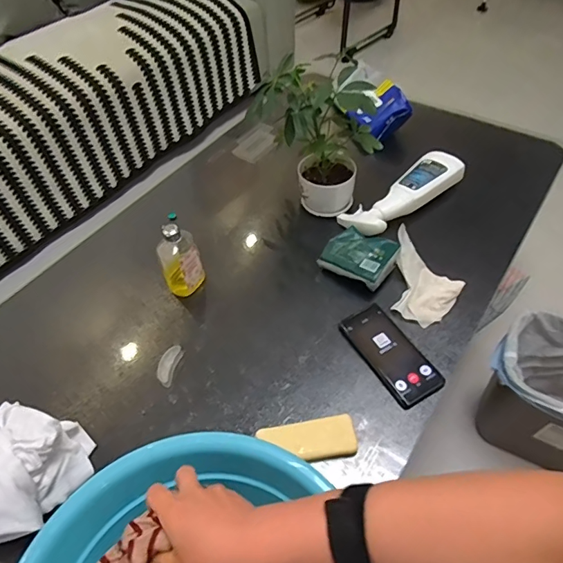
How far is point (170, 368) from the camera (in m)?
0.67
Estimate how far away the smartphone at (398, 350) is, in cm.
68.5
